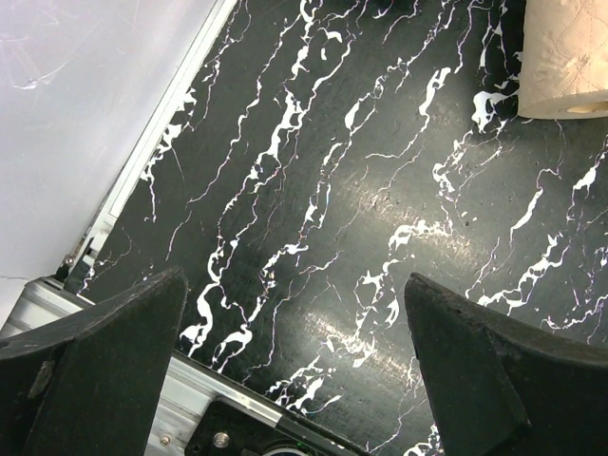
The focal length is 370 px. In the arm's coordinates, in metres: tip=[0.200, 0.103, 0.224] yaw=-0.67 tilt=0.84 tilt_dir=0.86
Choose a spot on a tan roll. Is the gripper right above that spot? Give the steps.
Tan roll: pixel (564, 64)
Where the gripper would land: (285, 243)
Gap right in the image ≈ 0.212 m
Gap up in the image ≈ 0.143 m
Image right, in the arm's axes = (cos(yaw), sin(yaw)) = (cos(-0.67), sin(-0.67)) = (0.784, -0.621)
Image up, in the arm's axes = (-sin(yaw), cos(yaw)) = (0.621, 0.784)
Move = gap right × image right + gap up × image up = 0.212 × (0.784, -0.621) + 0.143 × (0.621, 0.784) = (0.255, -0.020) m
Goal = tip + move = (0.200, 0.103) + (0.255, -0.020) = (0.455, 0.083) m
Distance to move = √(0.255² + (-0.020)²) = 0.256 m
Lined up (within 0.02 m)? 0.256 ≥ 0.02, so no
